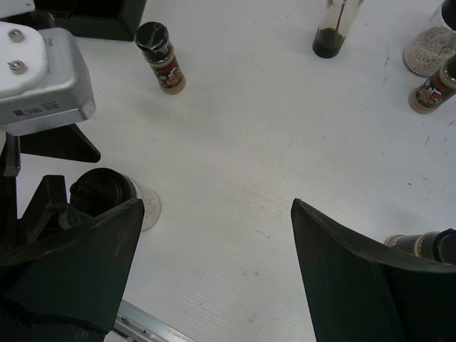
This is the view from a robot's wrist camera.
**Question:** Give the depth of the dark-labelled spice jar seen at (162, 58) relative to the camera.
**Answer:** 35.0 centimetres

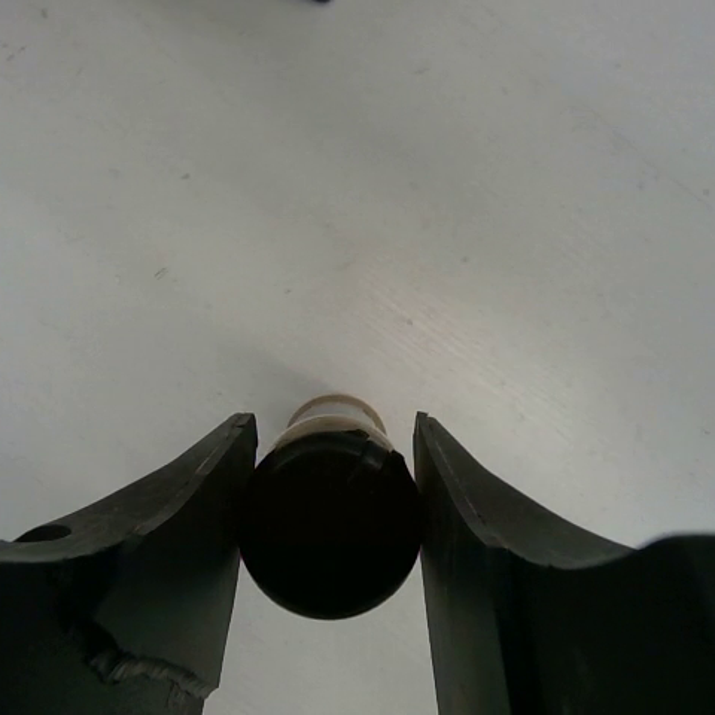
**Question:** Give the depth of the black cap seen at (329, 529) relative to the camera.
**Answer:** 11.8 centimetres

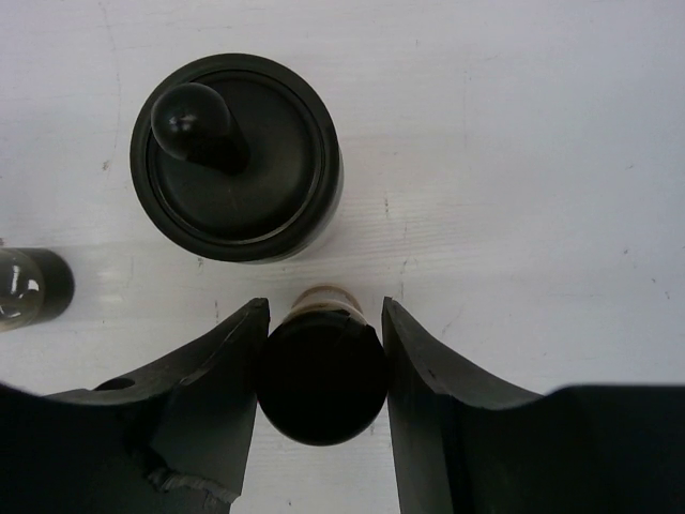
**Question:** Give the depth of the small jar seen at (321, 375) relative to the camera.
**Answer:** 11.8 centimetres

